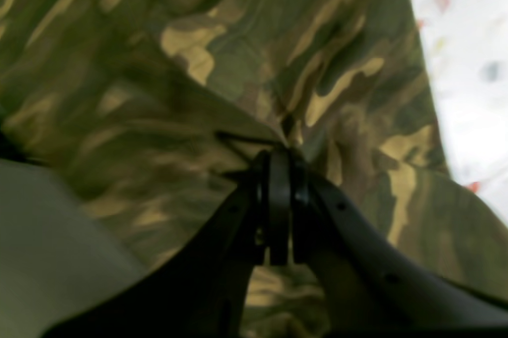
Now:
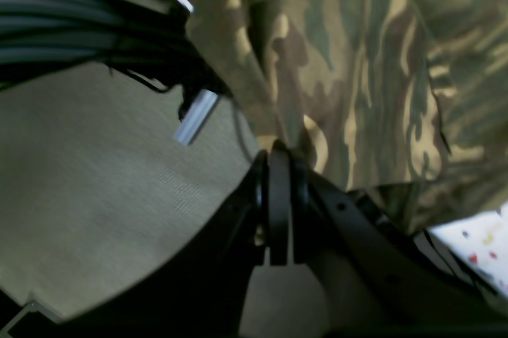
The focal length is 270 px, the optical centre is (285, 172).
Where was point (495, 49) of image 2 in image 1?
hidden
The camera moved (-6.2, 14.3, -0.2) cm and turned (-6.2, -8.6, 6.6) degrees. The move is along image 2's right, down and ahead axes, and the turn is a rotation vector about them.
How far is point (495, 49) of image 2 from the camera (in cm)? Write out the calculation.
In image 1: hidden, so can't triangulate
Depth: about 23.1 cm
